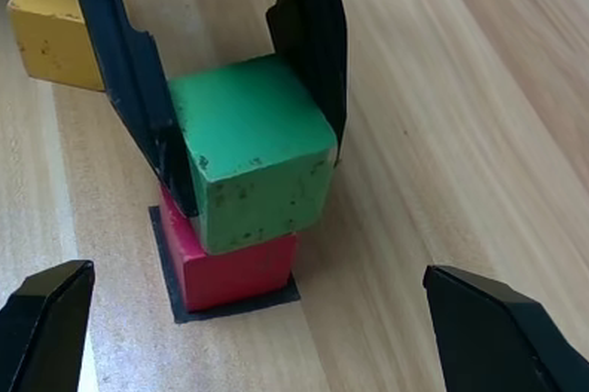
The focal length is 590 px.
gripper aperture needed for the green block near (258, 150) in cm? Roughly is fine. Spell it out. four centimetres
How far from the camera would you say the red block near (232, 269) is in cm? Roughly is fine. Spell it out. twenty-one centimetres
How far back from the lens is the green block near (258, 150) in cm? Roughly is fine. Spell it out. seventeen centimetres
